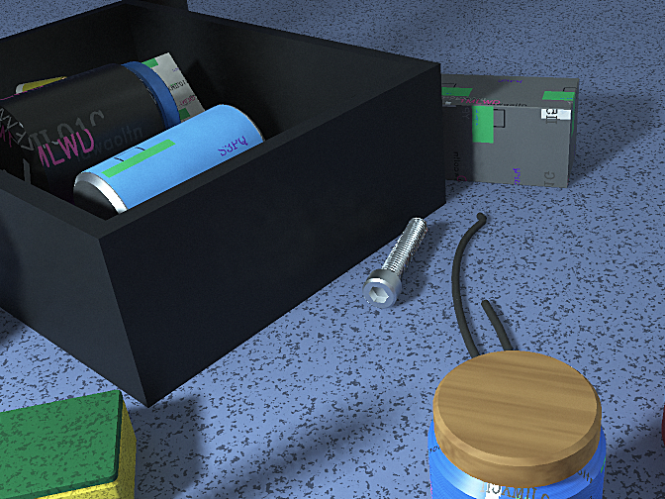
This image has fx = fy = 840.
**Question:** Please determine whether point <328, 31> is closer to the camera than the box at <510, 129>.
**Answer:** no

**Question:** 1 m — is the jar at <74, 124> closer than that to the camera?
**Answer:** yes

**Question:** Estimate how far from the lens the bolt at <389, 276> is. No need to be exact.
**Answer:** roughly 0.57 m

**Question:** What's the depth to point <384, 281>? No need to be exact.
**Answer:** roughly 0.56 m

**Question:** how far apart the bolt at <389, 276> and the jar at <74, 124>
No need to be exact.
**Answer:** roughly 0.24 m

